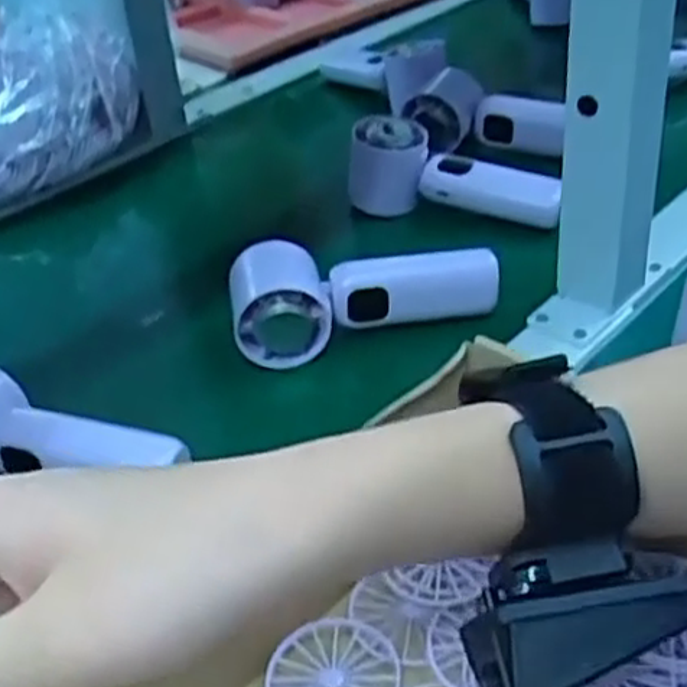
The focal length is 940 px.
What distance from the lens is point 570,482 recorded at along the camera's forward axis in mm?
271

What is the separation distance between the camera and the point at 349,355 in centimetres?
54.6

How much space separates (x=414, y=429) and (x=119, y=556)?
0.292 ft

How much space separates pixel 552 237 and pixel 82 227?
380 mm

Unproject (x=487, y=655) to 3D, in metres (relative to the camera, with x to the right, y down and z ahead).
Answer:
(0.042, 0.091, 0.278)

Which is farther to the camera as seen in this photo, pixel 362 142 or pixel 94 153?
pixel 94 153

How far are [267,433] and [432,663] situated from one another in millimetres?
195

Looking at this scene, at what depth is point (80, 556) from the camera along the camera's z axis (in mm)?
234

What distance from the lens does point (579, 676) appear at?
0.273 m

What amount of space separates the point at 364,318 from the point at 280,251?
0.202 feet

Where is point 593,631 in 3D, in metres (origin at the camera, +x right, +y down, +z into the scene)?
(0.073, 0.084, 0.277)

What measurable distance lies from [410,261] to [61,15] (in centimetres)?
39.1

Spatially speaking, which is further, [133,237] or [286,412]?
[133,237]

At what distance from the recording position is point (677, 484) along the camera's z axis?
0.955 feet

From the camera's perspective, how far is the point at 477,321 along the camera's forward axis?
551mm

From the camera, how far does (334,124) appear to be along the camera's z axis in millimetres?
841

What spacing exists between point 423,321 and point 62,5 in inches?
15.98

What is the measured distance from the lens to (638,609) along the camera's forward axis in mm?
283

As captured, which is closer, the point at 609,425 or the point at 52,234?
the point at 609,425

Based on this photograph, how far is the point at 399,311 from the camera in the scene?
539mm

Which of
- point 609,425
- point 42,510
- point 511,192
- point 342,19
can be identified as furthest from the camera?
point 342,19

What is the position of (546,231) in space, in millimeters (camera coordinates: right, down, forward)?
(137, -76, 627)

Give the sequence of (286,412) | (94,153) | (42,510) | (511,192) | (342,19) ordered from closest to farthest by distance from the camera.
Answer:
(42,510), (286,412), (511,192), (94,153), (342,19)
